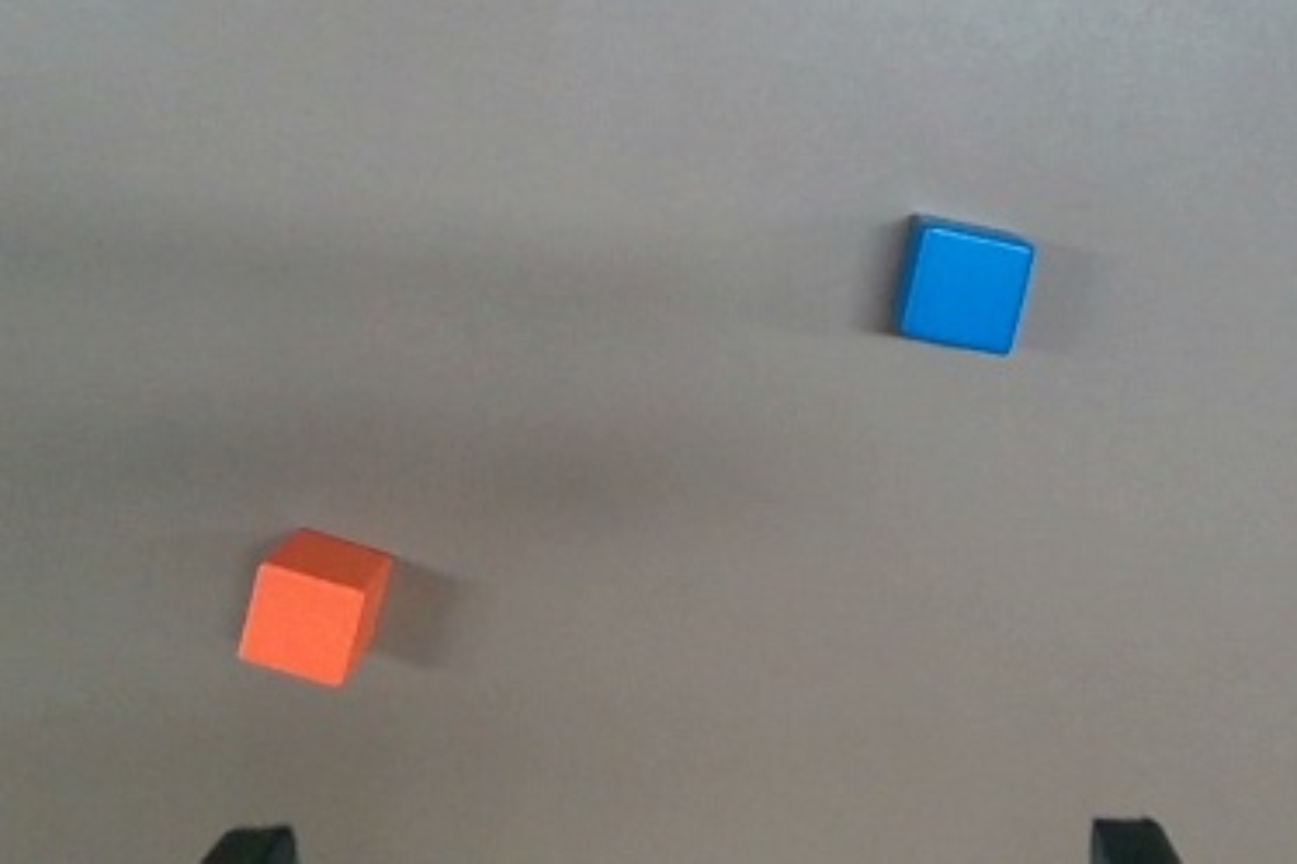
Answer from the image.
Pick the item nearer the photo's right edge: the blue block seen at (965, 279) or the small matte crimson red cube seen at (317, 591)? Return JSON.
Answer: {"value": "the blue block"}
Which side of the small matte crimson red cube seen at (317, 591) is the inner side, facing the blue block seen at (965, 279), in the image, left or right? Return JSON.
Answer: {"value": "right"}
